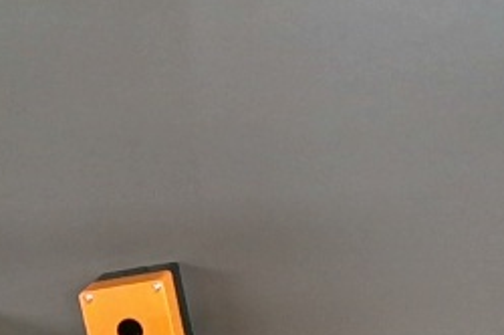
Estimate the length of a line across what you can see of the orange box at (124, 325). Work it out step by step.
Real size: about 8.2 cm
Edge pixels: (88, 333), (186, 313)
Apparent size = sqrt((186 - 88)^2 + (333 - 313)^2) = 100 px
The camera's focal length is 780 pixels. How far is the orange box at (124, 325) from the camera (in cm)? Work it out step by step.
Distance from the camera = focal length * real size / apparent size = 780 * 8.2 / 100 = 64.0 cm
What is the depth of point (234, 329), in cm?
70.1
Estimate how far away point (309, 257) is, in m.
0.688
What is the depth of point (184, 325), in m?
0.680
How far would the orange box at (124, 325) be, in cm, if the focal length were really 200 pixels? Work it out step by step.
Distance from the camera = focal length * real size / apparent size = 200 * 8.2 / 100 = 16.4 cm
